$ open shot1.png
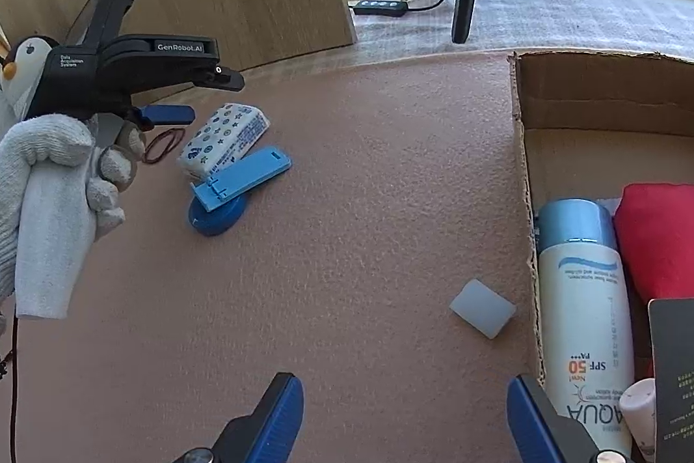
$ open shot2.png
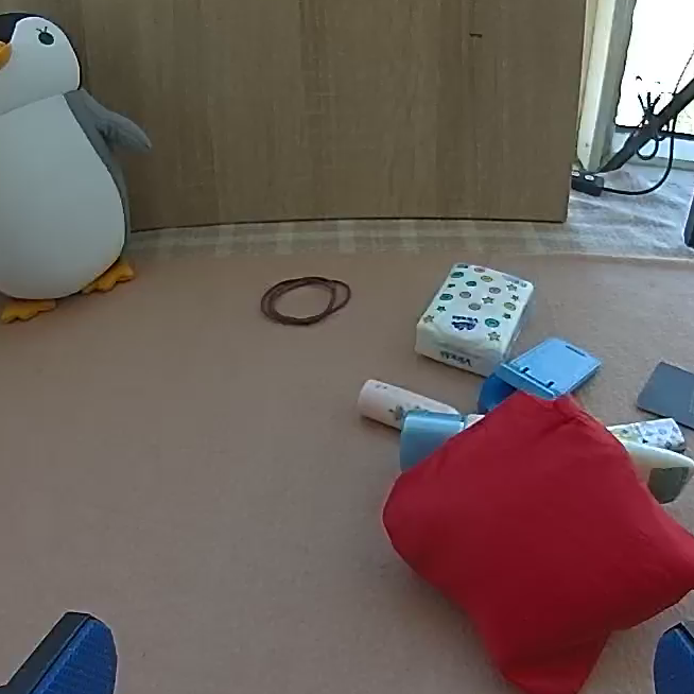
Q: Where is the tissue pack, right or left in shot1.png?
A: left
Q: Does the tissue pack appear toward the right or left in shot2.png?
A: right
